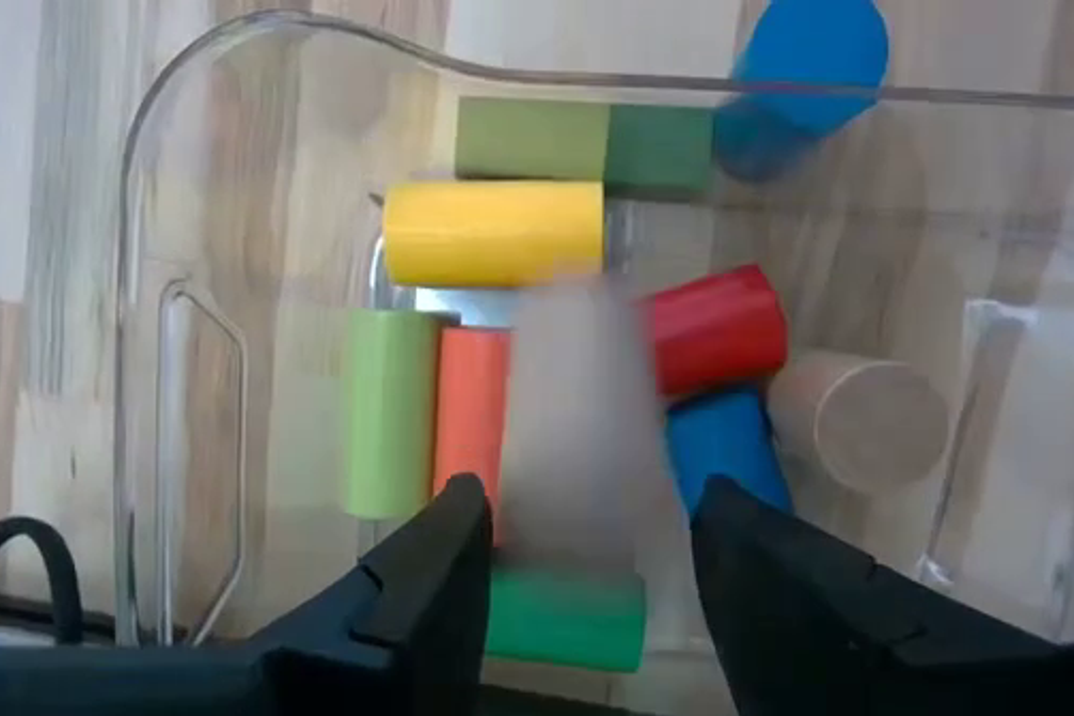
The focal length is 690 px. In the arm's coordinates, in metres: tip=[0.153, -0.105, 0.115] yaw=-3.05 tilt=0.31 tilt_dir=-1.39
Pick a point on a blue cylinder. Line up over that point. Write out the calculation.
Blue cylinder: pixel (720, 445)
Where the gripper would land: (567, 436)
Offset right in the picture ≈ 0.041 m
Offset up in the picture ≈ 0.001 m
Picture right, in the arm's axes = (cos(yaw), sin(yaw)) = (cos(-3.05), sin(-3.05)) = (-0.996, -0.091)
Picture up, in the arm's axes = (-sin(yaw), cos(yaw)) = (0.091, -0.996)
Move = offset right × picture right + offset up × picture up = 0.041 × (-0.996, -0.091) + 0.001 × (0.091, -0.996) = (-0.041, -0.005) m
New position = tip + move = (0.153, -0.105) + (-0.041, -0.005) = (0.112, -0.110) m
Length of the move = √((-0.041)² + (-0.005)²) = 0.041 m
Lined up to begin with (within 0.02 m)? 0.041 ≥ 0.02, so no
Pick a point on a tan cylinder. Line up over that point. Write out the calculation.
Tan cylinder: pixel (857, 409)
Where the gripper would land: (567, 436)
Offset right in the picture ≈ 0.065 m
Offset up in the picture ≈ 0.013 m
Picture right, in the arm's axes = (cos(yaw), sin(yaw)) = (cos(-3.05), sin(-3.05)) = (-0.996, -0.091)
Picture up, in the arm's axes = (-sin(yaw), cos(yaw)) = (0.091, -0.996)
Move = offset right × picture right + offset up × picture up = 0.065 × (-0.996, -0.091) + 0.013 × (0.091, -0.996) = (-0.064, -0.019) m
New position = tip + move = (0.153, -0.105) + (-0.064, -0.019) = (0.089, -0.124) m
Length of the move = √((-0.064)² + (-0.019)²) = 0.067 m
Lined up to begin with (within 0.02 m)? 0.067 ≥ 0.02, so no
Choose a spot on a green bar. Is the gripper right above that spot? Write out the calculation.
Green bar: pixel (526, 139)
Where the gripper would land: (567, 436)
Offset right in the picture ≈ -0.013 m
Offset up in the picture ≈ 0.092 m
Picture right, in the arm's axes = (cos(yaw), sin(yaw)) = (cos(-3.05), sin(-3.05)) = (-0.996, -0.091)
Picture up, in the arm's axes = (-sin(yaw), cos(yaw)) = (0.091, -0.996)
Move = offset right × picture right + offset up × picture up = -0.013 × (-0.996, -0.091) + 0.092 × (0.091, -0.996) = (0.021, -0.090) m
New position = tip + move = (0.153, -0.105) + (0.021, -0.090) = (0.174, -0.195) m
Length of the move = √(0.021² + (-0.090)²) = 0.092 m
Lined up (within 0.02 m)? 0.092 ≥ 0.02, so no
